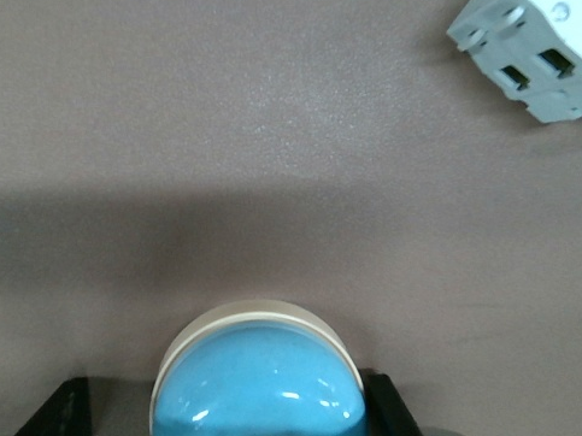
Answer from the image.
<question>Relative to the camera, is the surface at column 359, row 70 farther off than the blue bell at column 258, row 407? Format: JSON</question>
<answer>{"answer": true}</answer>
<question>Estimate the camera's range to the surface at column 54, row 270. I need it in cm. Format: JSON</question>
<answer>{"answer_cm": 13.3}</answer>
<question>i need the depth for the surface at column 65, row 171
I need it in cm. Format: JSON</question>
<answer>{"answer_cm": 13.1}</answer>
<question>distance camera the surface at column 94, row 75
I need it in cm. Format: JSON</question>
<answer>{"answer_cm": 12.9}</answer>
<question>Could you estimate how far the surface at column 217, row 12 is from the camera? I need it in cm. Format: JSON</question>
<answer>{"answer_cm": 13.2}</answer>
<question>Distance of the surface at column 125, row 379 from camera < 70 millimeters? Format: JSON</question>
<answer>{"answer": false}</answer>
